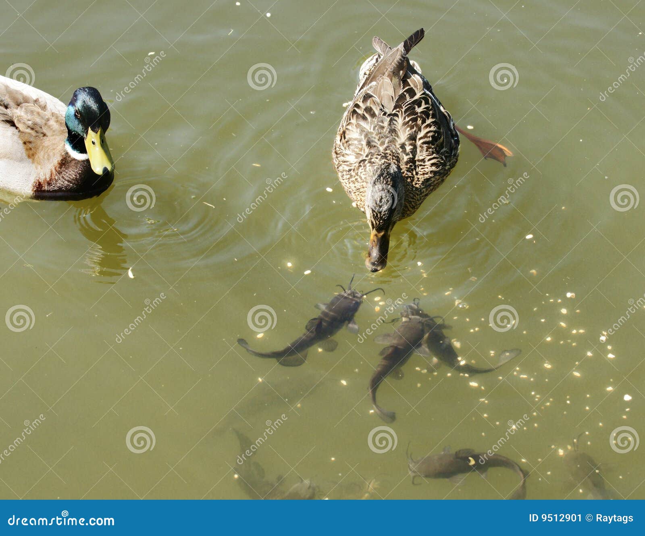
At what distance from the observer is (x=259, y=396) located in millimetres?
6047

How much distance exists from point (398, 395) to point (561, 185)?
3023mm

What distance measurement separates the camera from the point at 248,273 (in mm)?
6680

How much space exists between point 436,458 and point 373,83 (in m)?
3.59

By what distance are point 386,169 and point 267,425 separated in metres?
2.58

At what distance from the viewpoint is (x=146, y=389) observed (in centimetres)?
610

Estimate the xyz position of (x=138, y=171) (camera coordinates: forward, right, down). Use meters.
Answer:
(7.38, -2.03, -1.07)

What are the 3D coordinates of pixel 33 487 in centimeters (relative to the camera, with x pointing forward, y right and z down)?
(566, -245, 186)

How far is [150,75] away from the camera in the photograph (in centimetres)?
796

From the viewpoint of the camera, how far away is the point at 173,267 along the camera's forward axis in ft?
22.1

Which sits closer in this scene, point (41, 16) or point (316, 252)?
point (316, 252)

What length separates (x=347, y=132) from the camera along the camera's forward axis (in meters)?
6.69

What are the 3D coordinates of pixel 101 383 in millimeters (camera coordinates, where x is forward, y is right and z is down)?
(6133, -2025, 1063)

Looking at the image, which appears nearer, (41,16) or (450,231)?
(450,231)

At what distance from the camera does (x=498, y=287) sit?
6590 mm

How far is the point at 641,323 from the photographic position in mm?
6398

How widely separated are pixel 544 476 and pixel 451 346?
135 centimetres

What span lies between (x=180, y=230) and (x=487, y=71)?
4.10 meters

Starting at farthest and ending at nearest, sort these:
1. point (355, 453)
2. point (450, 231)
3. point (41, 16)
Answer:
point (41, 16), point (450, 231), point (355, 453)

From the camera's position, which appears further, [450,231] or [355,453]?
[450,231]

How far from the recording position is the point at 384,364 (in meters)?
6.02

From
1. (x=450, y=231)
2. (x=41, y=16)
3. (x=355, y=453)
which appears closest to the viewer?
(x=355, y=453)

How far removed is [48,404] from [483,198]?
4.76m
